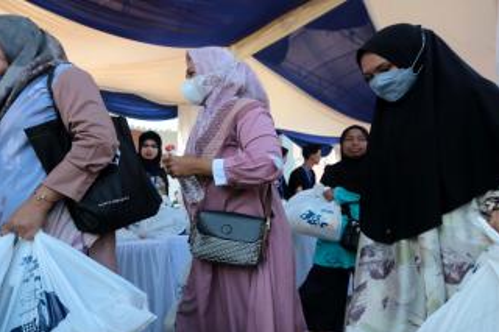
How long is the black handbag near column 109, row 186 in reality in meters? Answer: I make the black handbag near column 109, row 186 about 0.5 meters.
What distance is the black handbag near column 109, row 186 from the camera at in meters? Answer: 1.8 meters from the camera.
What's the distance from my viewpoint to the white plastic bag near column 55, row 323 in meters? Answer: Looks like 1.6 meters.
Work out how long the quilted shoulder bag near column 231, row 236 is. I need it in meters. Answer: Somewhere around 0.3 meters.
